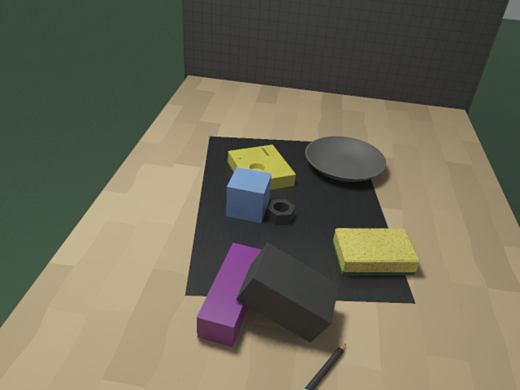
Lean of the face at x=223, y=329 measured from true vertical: 1 deg
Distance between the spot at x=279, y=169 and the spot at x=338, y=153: 0.15 m
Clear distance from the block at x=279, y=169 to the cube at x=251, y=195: 0.01 m
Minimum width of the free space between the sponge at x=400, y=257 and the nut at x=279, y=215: 0.07 m
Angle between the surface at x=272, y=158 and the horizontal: 1 deg
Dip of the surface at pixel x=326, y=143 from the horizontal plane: 46 deg
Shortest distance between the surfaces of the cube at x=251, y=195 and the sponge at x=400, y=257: 0.11 m
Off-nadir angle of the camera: 54 deg
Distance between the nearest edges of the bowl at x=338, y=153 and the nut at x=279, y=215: 0.10 m
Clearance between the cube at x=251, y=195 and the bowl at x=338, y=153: 0.11 m
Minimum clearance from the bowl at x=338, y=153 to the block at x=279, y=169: 0.04 m
